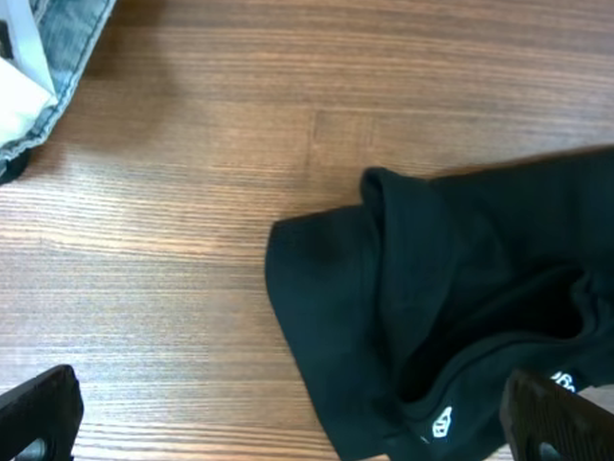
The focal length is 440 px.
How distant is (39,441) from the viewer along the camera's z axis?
80 mm

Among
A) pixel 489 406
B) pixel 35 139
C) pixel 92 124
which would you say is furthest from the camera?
pixel 489 406

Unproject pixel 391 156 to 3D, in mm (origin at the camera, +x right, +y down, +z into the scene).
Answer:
(54, -47, 282)

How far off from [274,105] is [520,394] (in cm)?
22.0

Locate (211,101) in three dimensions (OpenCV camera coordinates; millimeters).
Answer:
(-58, -79, 265)

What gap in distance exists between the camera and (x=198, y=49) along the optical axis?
25.9cm

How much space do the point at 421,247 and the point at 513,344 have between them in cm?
8.5

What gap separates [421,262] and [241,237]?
0.116m

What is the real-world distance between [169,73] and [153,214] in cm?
8.6

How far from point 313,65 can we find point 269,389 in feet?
0.710

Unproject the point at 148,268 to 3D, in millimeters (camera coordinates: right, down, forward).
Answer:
(-102, 24, 278)

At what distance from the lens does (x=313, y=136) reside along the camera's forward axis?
27.5 cm

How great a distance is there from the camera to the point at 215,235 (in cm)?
27.9

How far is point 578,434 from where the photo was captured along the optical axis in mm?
72

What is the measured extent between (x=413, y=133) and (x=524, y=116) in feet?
0.246

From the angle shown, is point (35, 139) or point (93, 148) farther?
point (93, 148)

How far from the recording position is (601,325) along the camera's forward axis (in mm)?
292

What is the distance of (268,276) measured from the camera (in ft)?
0.925

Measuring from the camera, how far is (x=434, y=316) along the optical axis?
0.940ft

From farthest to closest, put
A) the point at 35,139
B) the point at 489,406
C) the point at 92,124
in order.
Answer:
the point at 489,406, the point at 92,124, the point at 35,139

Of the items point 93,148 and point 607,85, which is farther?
point 607,85

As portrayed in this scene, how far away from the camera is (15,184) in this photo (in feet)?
0.857

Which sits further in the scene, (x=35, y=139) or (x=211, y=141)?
(x=211, y=141)
